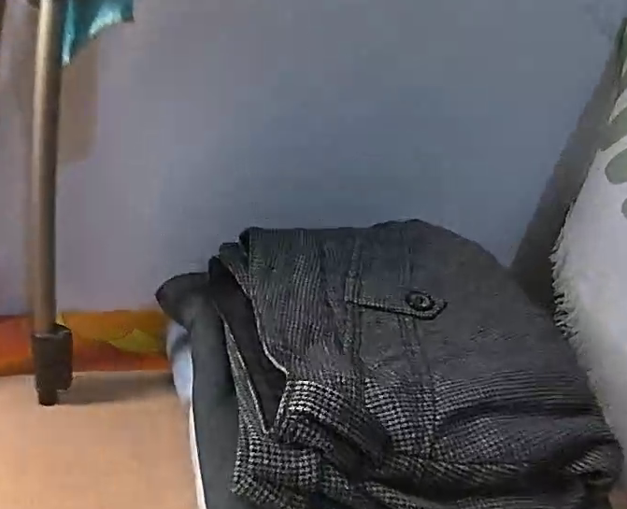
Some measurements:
Are the camera and point (112,198) separated by more than 700 mm?
[A] No
[B] Yes
Answer: A
Distance from camera: which is greater, point (353,204) or point (256,143)?
[A] point (256,143)
[B] point (353,204)
Answer: B
I need to know if point (17,49) is closer than 130 mm to the camera.
[A] Yes
[B] No
Answer: B
Between point (86,324) and point (21,401), which is further from where the shot was taken?
[A] point (86,324)
[B] point (21,401)
Answer: A
distance camera point (331,465)
[A] 57 mm
[B] 227 mm
[C] 114 mm
Answer: B
Roughly how far is point (17,49) from point (21,401) in the actual scene?
[A] 110 mm
[B] 455 mm
[C] 224 mm
Answer: C
